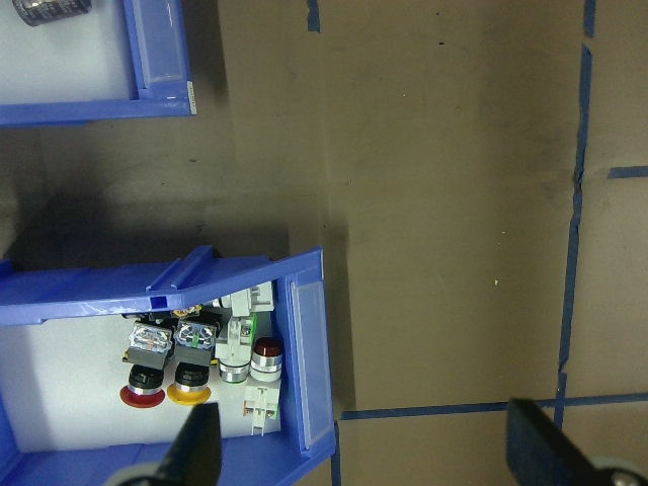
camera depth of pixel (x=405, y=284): 45.2 cm.
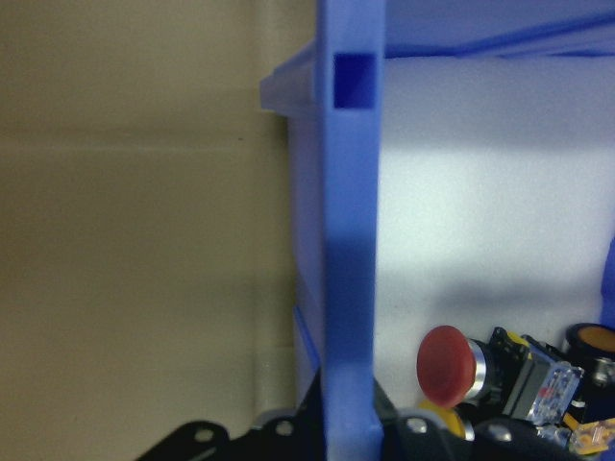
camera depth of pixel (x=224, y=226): 21.8 cm.
